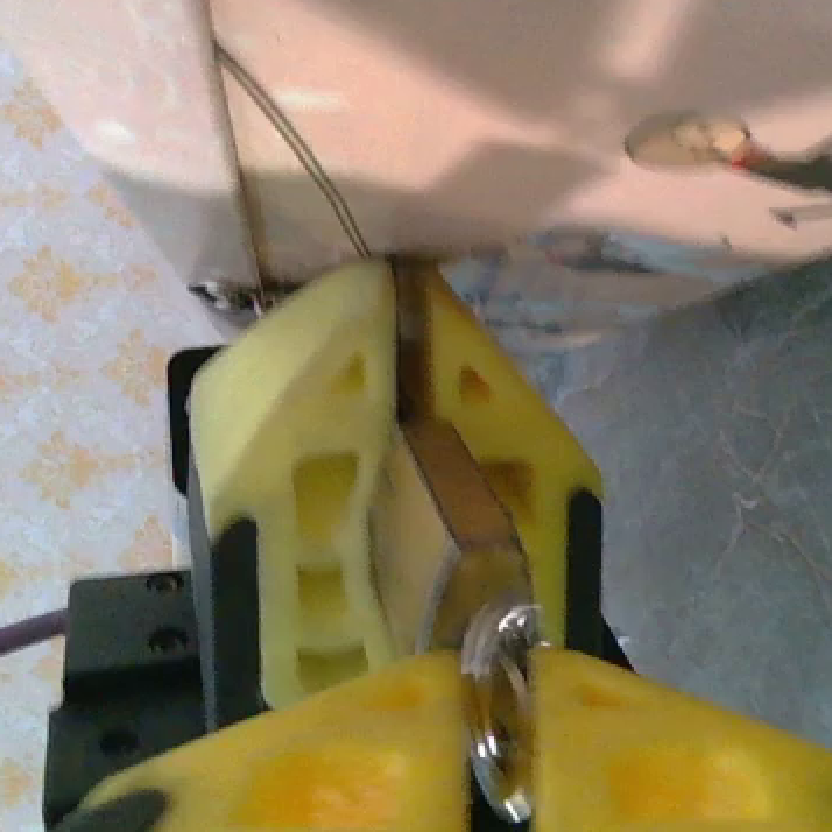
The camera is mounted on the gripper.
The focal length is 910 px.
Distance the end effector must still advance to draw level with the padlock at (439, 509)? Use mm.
12 mm
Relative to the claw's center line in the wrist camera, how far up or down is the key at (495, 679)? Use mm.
Up 2 mm
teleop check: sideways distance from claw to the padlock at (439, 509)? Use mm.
Left 7 mm
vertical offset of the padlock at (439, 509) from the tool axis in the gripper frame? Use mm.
Up 14 mm
